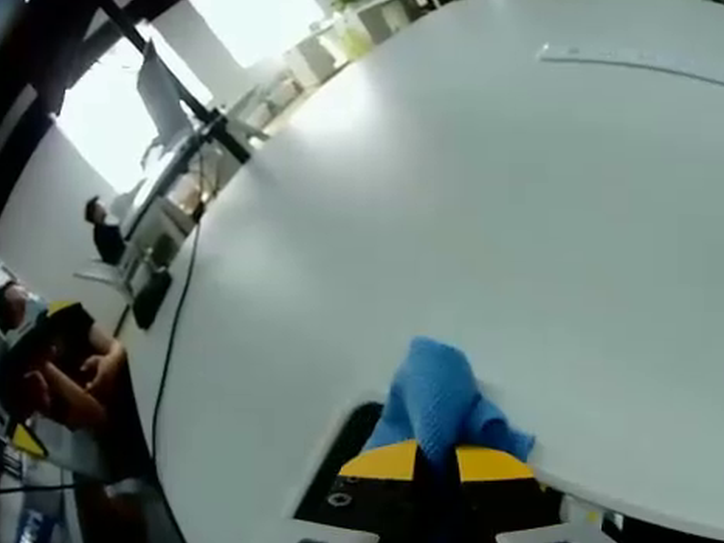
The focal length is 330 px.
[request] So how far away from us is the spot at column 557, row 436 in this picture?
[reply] It's about 0.10 m away.
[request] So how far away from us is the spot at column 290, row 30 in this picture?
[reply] It's about 3.77 m away.
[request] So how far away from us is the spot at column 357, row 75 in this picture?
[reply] It's about 0.54 m away.
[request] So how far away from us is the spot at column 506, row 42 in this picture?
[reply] It's about 0.34 m away.
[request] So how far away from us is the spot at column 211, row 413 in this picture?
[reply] It's about 0.23 m away.
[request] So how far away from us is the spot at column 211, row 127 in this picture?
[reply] It's about 0.67 m away.
